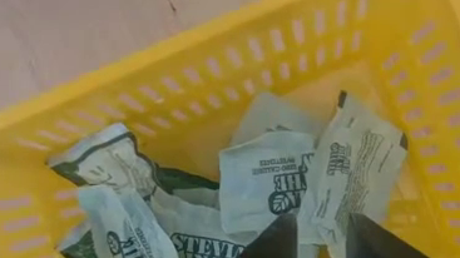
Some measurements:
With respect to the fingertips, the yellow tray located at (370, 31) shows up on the right side of the frame.
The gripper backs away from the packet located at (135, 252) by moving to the right.
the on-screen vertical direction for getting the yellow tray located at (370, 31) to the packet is down
